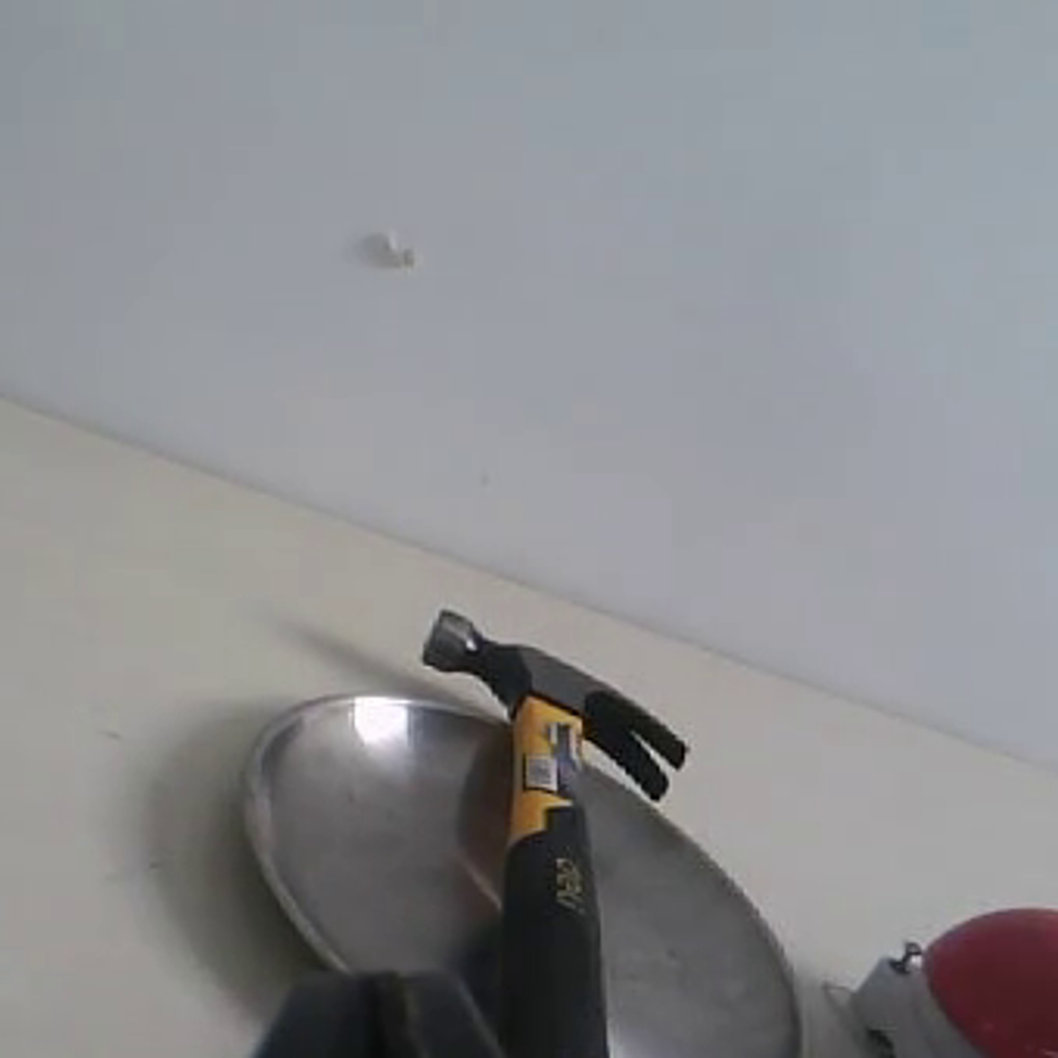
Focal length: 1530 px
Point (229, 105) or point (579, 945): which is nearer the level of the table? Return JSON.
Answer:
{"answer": "point (579, 945)"}
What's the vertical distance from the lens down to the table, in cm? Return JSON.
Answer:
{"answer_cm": 27.0}
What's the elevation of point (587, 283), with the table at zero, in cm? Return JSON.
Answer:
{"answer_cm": 14.3}
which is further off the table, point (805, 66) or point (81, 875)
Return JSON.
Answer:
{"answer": "point (805, 66)"}
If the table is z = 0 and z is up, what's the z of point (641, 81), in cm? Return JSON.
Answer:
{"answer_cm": 22.4}
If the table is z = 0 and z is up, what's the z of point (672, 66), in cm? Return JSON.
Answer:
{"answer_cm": 23.4}
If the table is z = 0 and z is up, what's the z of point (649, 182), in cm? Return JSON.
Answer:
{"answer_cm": 19.0}
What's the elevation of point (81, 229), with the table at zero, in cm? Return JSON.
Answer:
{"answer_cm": 8.2}
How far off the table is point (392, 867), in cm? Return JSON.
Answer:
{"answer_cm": 0.0}
